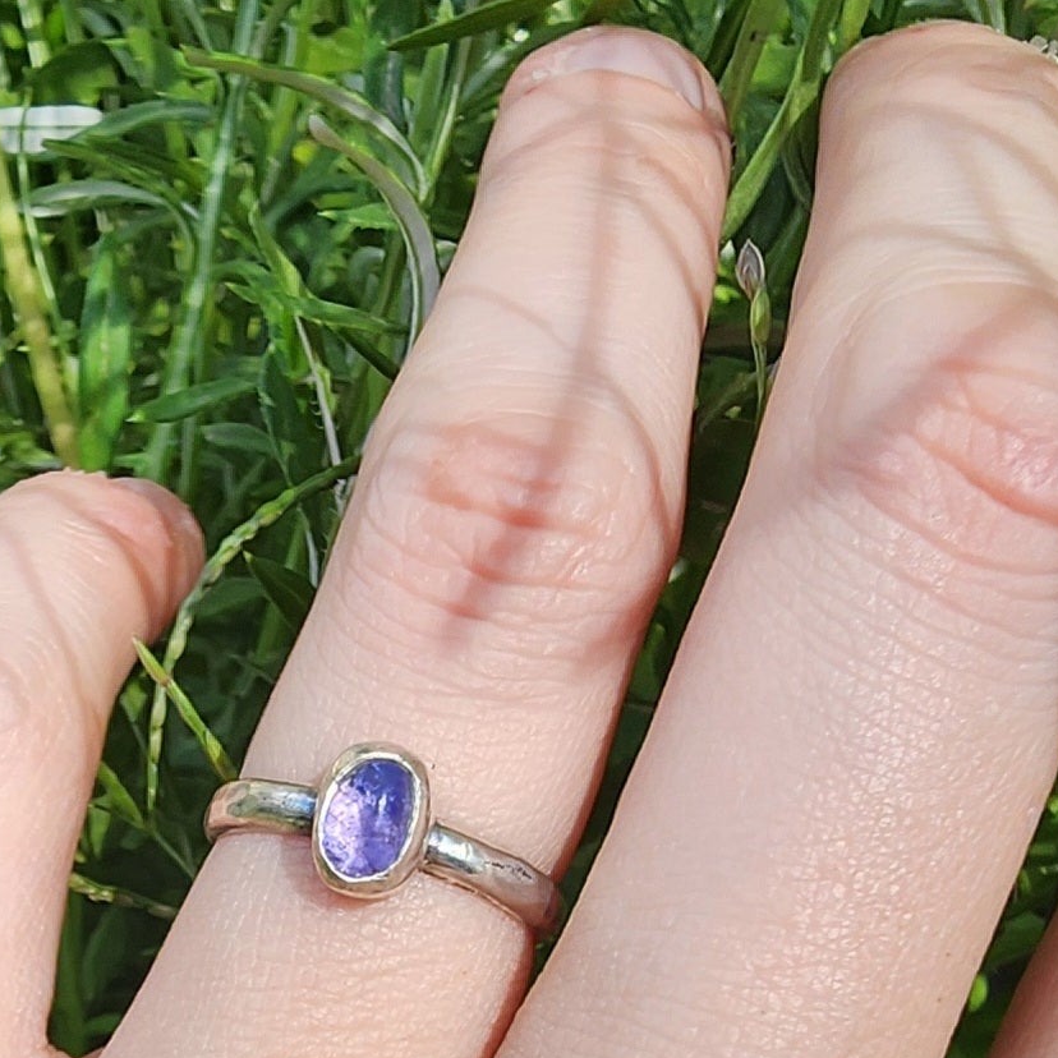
camera depth of the bezel setting = 157 millimeters
measured depth of the purple gemstone near <366, 817> = 158 millimeters
true distance the purple gemstone near <366, 817> to the bezel setting near <413, 832> = 3 millimeters
3D distance between the point at <332, 952> and the ring near <383, 832> = 8 millimeters
